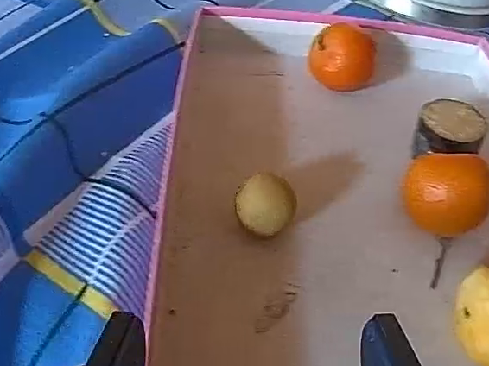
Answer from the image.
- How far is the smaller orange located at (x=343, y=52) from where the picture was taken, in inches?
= 11.0
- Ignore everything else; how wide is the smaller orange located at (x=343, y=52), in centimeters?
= 3.7
